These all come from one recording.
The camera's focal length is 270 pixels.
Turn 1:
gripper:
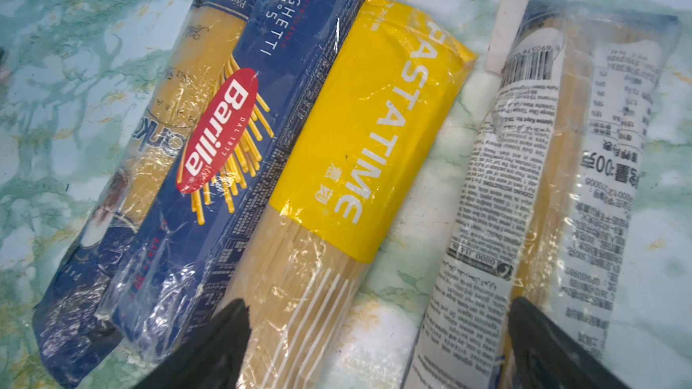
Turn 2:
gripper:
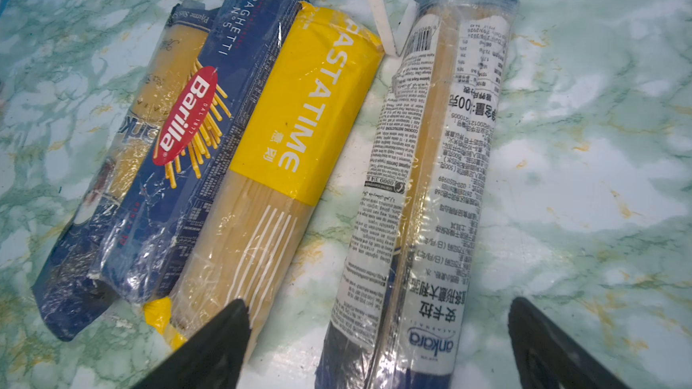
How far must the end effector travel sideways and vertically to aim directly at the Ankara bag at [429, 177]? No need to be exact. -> right: 3 centimetres and up: 0 centimetres
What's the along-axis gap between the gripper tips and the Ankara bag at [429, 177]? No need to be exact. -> approximately 8 centimetres
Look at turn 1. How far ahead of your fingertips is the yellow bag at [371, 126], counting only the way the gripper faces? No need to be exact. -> approximately 9 centimetres
